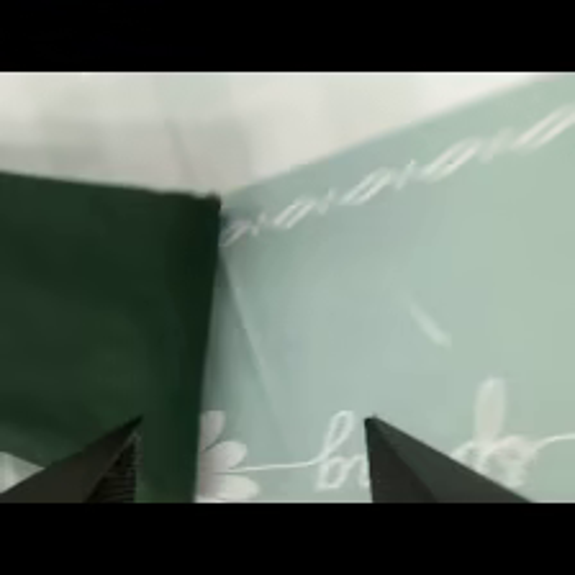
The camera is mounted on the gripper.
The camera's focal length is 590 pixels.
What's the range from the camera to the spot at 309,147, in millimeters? Approximately 258 millimeters
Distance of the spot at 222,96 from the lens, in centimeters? Approximately 27.4 centimeters
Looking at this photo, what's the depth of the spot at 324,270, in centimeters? Approximately 26.5 centimeters
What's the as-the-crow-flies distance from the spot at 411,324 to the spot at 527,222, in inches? Approximately 2.3 inches
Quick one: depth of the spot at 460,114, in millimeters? Approximately 227 millimeters
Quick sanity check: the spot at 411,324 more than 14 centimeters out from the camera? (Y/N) Y
